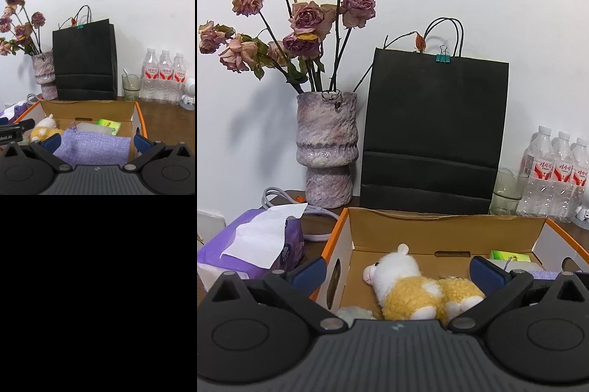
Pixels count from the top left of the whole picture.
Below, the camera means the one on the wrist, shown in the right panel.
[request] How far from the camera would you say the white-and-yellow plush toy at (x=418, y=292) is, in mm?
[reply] I'd say 187 millimeters.
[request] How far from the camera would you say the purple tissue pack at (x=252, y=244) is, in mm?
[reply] I'd say 207 millimeters.
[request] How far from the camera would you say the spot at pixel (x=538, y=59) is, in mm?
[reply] I'd say 387 millimeters.
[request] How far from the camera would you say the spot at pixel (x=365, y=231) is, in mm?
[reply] I'd say 325 millimeters.
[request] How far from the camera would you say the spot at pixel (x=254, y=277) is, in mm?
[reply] I'd say 179 millimeters.
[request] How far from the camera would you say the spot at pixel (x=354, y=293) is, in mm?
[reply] I'd say 253 millimeters.
